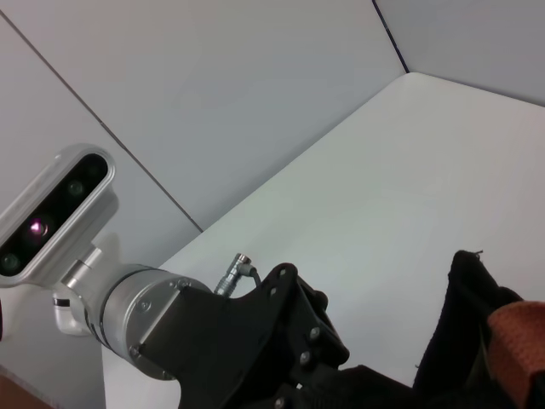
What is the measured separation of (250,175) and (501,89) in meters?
0.365

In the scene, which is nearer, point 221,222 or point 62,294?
point 62,294

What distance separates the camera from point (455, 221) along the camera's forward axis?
506 millimetres

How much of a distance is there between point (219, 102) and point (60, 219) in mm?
465

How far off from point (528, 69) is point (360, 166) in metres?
0.217

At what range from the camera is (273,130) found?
0.776 m

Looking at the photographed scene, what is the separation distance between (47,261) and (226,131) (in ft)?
1.597

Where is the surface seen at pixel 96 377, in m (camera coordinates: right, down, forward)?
(-0.304, 0.286, 0.870)

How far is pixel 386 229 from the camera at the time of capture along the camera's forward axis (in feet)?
1.815

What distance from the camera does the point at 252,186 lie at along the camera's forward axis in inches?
31.51

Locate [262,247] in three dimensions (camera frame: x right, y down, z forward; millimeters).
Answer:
(-20, 53, 657)

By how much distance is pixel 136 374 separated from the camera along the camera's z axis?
0.614 m

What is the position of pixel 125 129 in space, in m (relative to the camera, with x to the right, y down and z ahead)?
(-0.210, -0.105, 0.711)

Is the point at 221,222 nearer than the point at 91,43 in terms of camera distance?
No

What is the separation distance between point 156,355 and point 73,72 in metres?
0.521

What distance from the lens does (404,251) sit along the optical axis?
516 mm

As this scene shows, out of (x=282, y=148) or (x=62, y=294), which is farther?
(x=282, y=148)

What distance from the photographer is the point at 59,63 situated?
0.652 metres

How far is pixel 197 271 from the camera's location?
2.302 feet

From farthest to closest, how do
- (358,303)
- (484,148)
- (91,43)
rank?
(91,43), (484,148), (358,303)

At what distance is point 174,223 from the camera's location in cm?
79.5

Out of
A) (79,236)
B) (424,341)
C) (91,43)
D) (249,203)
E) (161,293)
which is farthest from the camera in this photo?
(249,203)

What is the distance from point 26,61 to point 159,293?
1.614 ft
